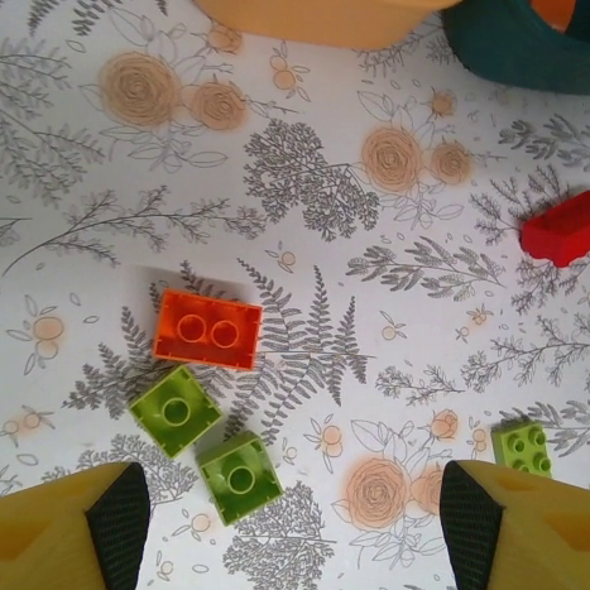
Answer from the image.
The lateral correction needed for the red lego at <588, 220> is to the right.
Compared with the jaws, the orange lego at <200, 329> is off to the left.
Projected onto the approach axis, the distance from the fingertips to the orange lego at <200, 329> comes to 135 mm.
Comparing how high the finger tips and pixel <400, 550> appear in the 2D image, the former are higher.
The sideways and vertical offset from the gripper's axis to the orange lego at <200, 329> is 42 mm left and 41 mm down.
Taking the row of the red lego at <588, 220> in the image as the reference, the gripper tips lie below it.
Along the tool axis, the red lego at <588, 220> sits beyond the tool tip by 221 mm.
